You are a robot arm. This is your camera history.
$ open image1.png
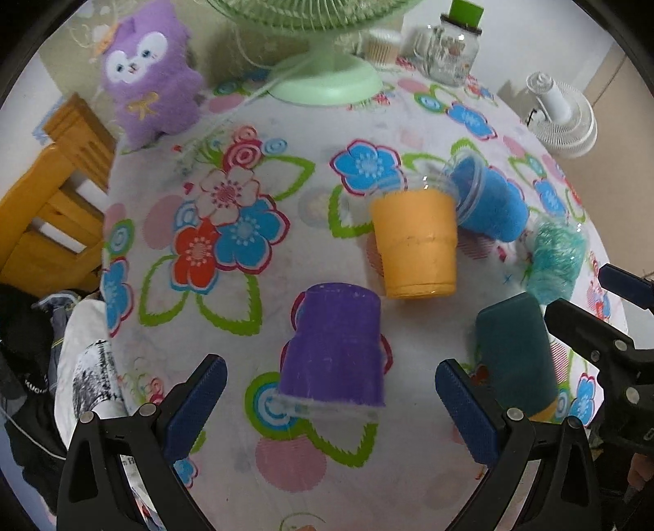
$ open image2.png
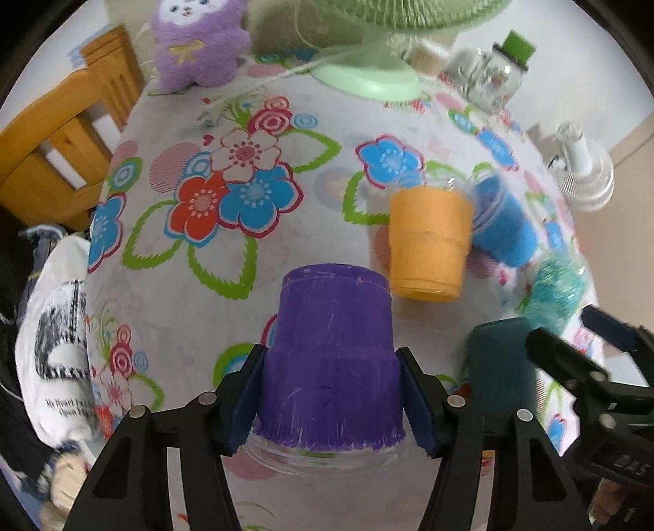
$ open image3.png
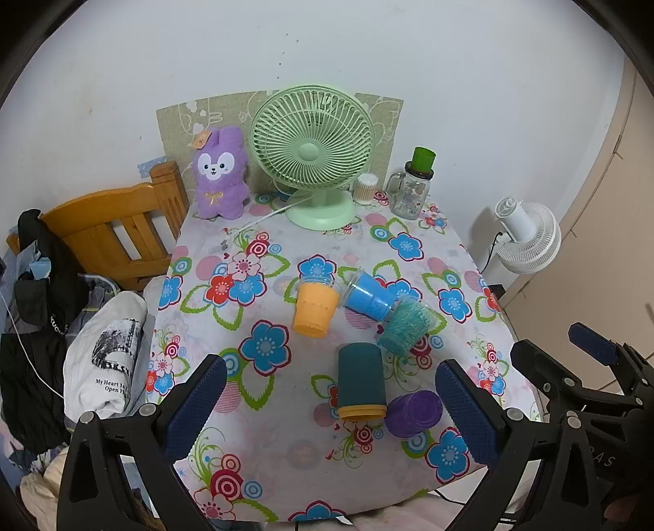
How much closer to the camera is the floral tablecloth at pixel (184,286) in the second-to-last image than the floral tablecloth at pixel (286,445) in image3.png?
0.128 m.
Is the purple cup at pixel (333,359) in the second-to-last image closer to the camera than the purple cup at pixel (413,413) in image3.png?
Yep.
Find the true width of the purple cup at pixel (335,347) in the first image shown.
0.059 m.
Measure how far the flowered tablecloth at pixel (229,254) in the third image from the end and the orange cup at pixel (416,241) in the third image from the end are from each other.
0.156 m.
